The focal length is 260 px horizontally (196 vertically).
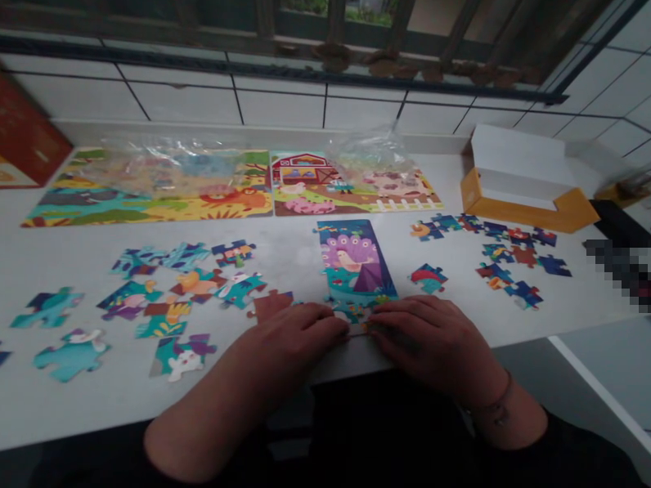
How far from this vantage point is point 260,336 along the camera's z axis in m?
0.245

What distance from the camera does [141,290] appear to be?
1.107 feet

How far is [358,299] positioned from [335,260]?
7.9 cm

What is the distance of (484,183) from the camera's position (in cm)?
49.5

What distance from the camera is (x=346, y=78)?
0.415 metres

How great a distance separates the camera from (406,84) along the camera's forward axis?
425 millimetres

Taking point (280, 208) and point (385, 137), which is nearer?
point (280, 208)

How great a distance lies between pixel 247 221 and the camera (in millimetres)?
416

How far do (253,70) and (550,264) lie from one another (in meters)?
0.630

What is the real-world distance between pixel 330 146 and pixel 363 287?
13.93 inches

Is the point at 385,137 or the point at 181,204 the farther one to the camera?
the point at 385,137

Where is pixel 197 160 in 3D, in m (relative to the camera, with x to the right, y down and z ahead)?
(-0.225, -0.199, 0.488)

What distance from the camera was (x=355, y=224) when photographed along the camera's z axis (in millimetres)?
423

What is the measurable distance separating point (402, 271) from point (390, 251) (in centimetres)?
4.5

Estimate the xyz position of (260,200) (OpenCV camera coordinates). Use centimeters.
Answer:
(-10.4, -9.6, 44.4)

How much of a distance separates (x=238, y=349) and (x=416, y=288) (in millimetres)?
232

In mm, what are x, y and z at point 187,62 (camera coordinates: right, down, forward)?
(-200, -354, 387)

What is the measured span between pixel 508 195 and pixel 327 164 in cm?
38.9

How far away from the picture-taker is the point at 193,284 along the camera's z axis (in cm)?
34.4

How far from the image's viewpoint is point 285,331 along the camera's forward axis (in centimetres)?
24.4
